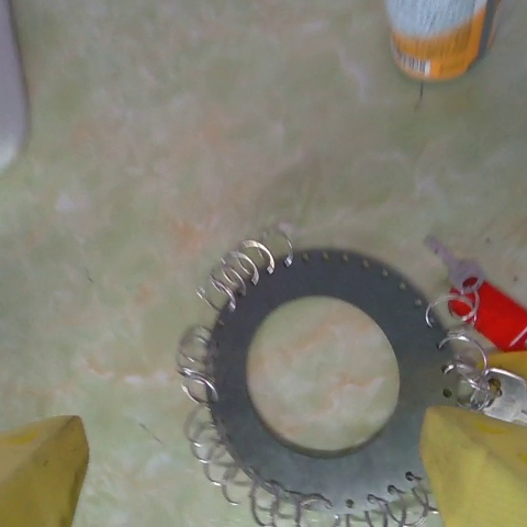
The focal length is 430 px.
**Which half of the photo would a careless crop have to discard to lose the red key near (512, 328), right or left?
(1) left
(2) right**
(2) right

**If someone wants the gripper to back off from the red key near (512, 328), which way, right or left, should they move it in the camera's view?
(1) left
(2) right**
(1) left

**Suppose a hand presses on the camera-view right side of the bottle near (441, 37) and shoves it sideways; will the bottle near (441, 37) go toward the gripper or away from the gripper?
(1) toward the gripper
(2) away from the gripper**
(1) toward the gripper

